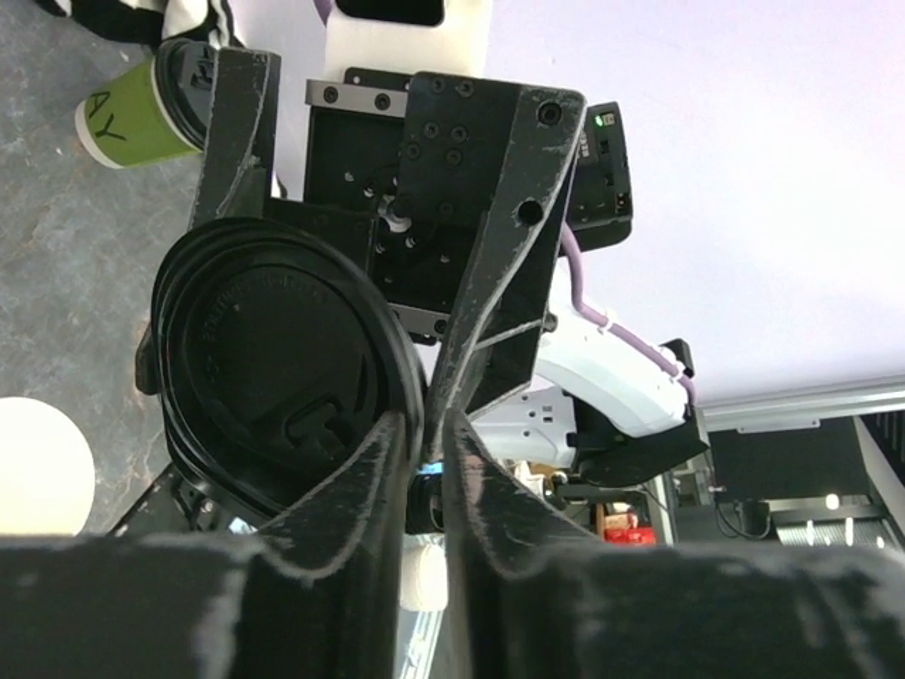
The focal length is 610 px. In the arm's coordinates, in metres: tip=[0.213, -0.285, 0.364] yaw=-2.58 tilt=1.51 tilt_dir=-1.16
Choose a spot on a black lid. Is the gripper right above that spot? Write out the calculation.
Black lid: pixel (289, 364)
Going straight down, the gripper lands at: (256, 447)
Gap right in the image ≈ -0.009 m (as if seen from straight overhead; perspective puts the point's pixel right of the landing spot)
Gap up in the image ≈ 0.019 m
Image right, in the arm's axes = (cos(yaw), sin(yaw)) = (cos(-2.58), sin(-2.58)) = (-0.846, -0.533)
Image up, in the arm's axes = (-sin(yaw), cos(yaw)) = (0.533, -0.846)
Move = gap right * image right + gap up * image up = -0.009 * (-0.846, -0.533) + 0.019 * (0.533, -0.846) = (0.018, -0.011) m
New position = tip + move = (0.213, -0.285) + (0.018, -0.011) = (0.231, -0.296) m
Distance to move = sqrt(0.018^2 + (-0.011)^2) = 0.021 m
Lined up (within 0.02 m)? 0.021 >= 0.02, so no
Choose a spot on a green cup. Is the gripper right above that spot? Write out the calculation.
Green cup: pixel (143, 119)
Going straight down, the gripper lands at: (256, 447)
Gap right in the image ≈ 0.081 m (as if seen from straight overhead; perspective puts the point's pixel left of the landing spot)
Gap up in the image ≈ 0.332 m
Image right, in the arm's axes = (cos(yaw), sin(yaw)) = (cos(-2.58), sin(-2.58)) = (-0.846, -0.533)
Image up, in the arm's axes = (-sin(yaw), cos(yaw)) = (0.533, -0.846)
Move = gap right * image right + gap up * image up = 0.081 * (-0.846, -0.533) + 0.332 * (0.533, -0.846) = (0.108, -0.324) m
New position = tip + move = (0.213, -0.285) + (0.108, -0.324) = (0.321, -0.609) m
Distance to move = sqrt(0.108^2 + (-0.324)^2) = 0.342 m
Lined up (within 0.02 m)? 0.342 >= 0.02, so no
